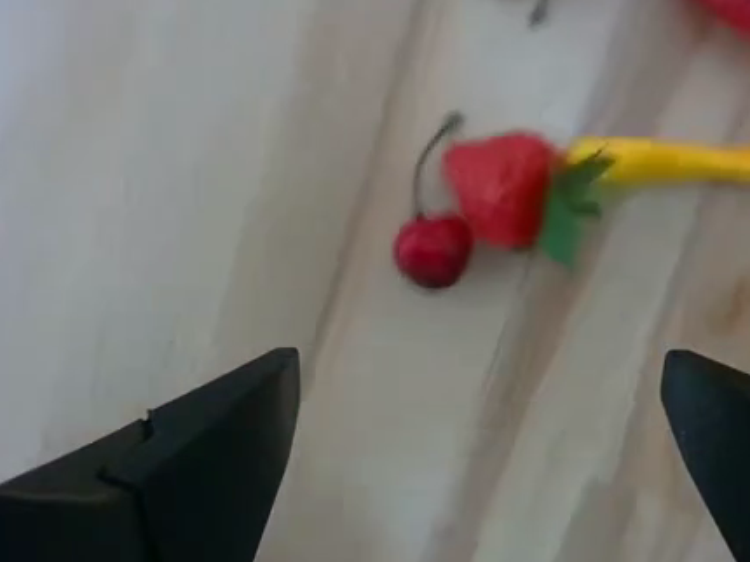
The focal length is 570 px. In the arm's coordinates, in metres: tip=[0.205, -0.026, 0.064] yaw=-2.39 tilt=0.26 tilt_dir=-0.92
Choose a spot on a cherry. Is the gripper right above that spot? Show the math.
Cherry: pixel (433, 248)
Where the gripper would land: (459, 315)
Gap right in the image ~ -0.009 m
Gap up in the image ~ 0.022 m
Image right, in the arm's axes = (cos(yaw), sin(yaw)) = (cos(-2.39), sin(-2.39)) = (-0.731, -0.683)
Image up, in the arm's axes = (-sin(yaw), cos(yaw)) = (0.683, -0.731)
Move = gap right * image right + gap up * image up = -0.009 * (-0.731, -0.683) + 0.022 * (0.683, -0.731) = (0.022, -0.010) m
Target = tip + move = (0.205, -0.026) + (0.022, -0.010) = (0.227, -0.036) m
Length of the move = sqrt(0.022**2 + (-0.010)**2) = 0.024 m
Lined up (within 0.02 m)? 0.024 >= 0.02, so no
